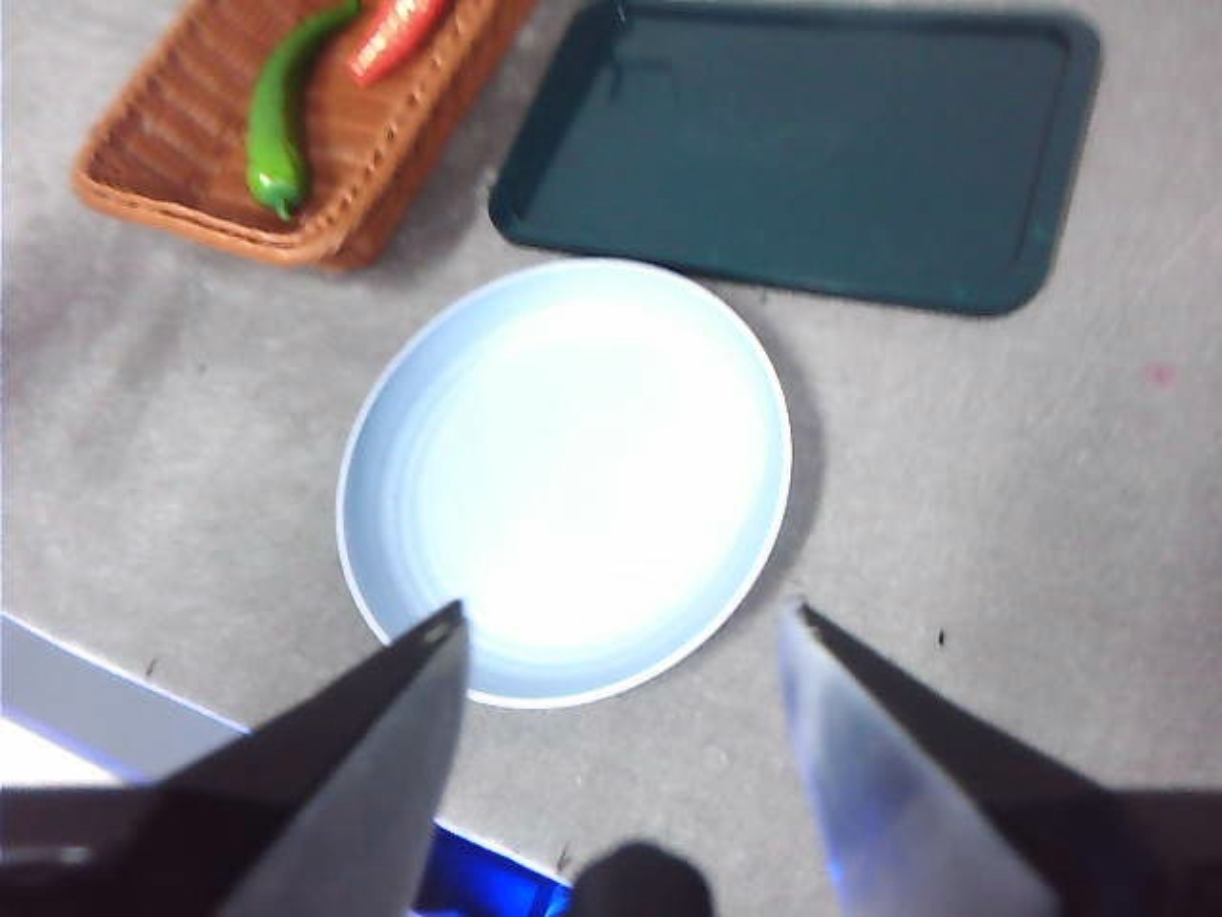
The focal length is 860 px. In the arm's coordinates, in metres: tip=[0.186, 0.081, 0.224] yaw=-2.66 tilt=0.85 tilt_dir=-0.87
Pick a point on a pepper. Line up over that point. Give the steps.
Pepper: pixel (277, 170)
Going straight down, the gripper lands at: (765, 795)
Gap right in the image: about -0.225 m
Gap up in the image: about 0.298 m
Image right, in the arm's axes = (cos(yaw), sin(yaw)) = (cos(-2.66), sin(-2.66)) = (-0.886, -0.463)
Image up, in the arm's axes = (-sin(yaw), cos(yaw)) = (0.463, -0.886)
Move = gap right * image right + gap up * image up = -0.225 * (-0.886, -0.463) + 0.298 * (0.463, -0.886) = (0.337, -0.160) m
New position = tip + move = (0.186, 0.081) + (0.337, -0.160) = (0.523, -0.079) m
Distance to move = sqrt(0.337^2 + (-0.160)^2) = 0.373 m
Lined up before the move (within 0.02 m)? 0.373 >= 0.02, so no
